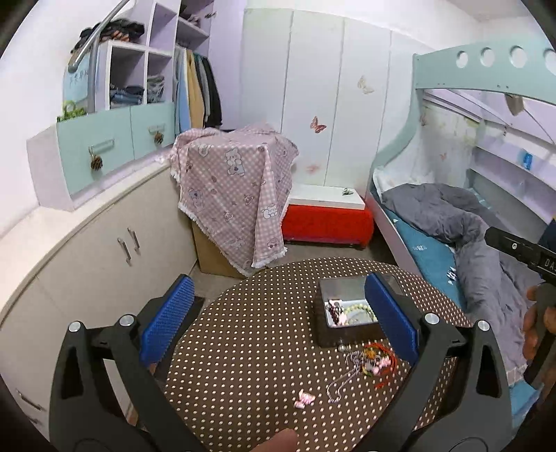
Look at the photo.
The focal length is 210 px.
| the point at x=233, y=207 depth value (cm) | 104.0 |
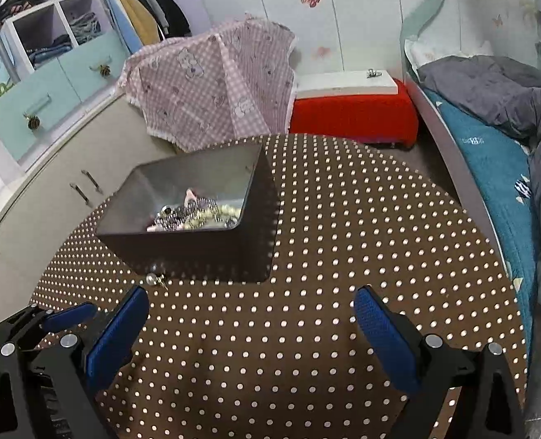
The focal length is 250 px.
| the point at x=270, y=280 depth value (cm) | 19.4 |
